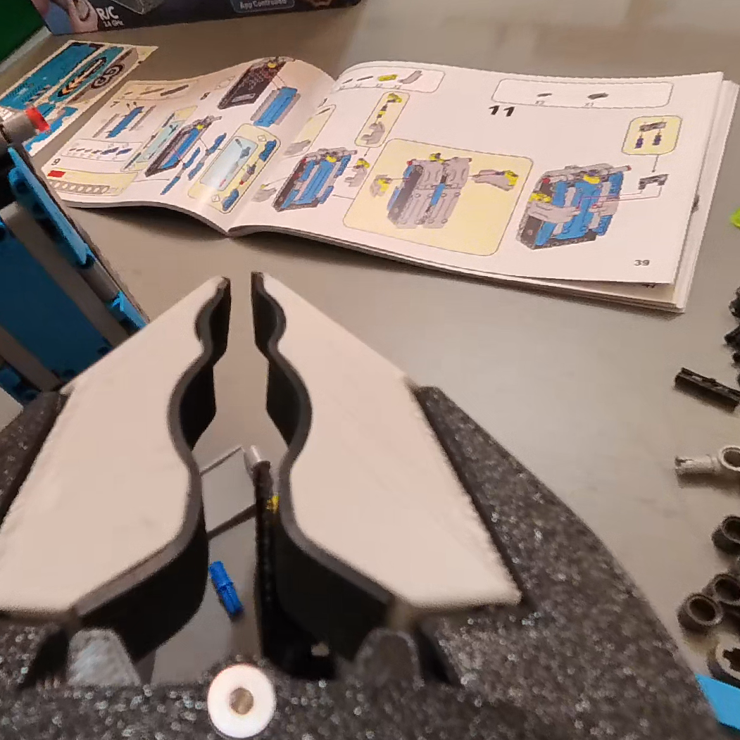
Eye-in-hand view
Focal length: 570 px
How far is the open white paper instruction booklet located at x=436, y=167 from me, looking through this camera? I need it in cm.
26.2 cm
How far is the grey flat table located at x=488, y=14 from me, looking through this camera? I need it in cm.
34.1 cm
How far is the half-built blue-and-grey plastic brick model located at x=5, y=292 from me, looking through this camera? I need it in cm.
16.3 cm
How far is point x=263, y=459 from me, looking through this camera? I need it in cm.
19.2 cm
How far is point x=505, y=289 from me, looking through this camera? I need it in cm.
22.8 cm
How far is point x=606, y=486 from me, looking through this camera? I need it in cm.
18.3 cm
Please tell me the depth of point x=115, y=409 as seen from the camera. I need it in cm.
8.4 cm
